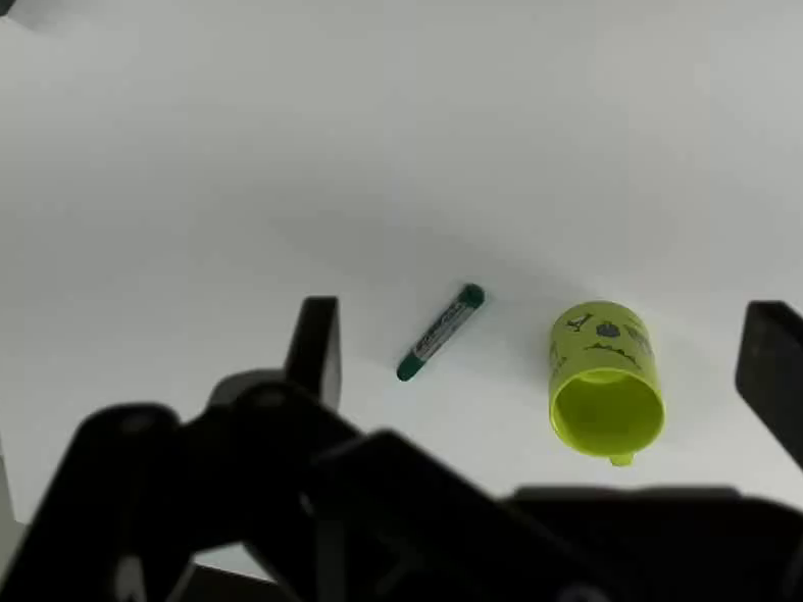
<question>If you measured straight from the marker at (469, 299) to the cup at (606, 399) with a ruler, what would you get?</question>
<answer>approx. 14.6 cm</answer>
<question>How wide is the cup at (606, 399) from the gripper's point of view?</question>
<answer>approx. 7.9 cm</answer>
